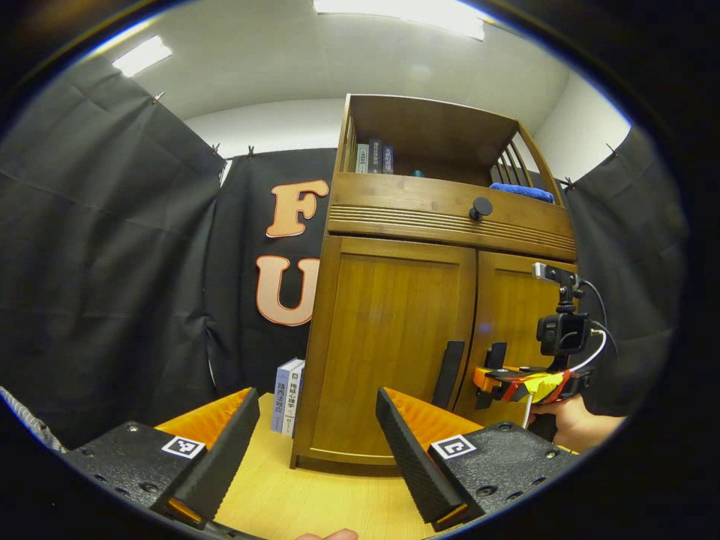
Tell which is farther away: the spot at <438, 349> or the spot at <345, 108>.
the spot at <345, 108>
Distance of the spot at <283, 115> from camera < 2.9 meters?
yes
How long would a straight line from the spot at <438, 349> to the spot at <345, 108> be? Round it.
0.72 meters
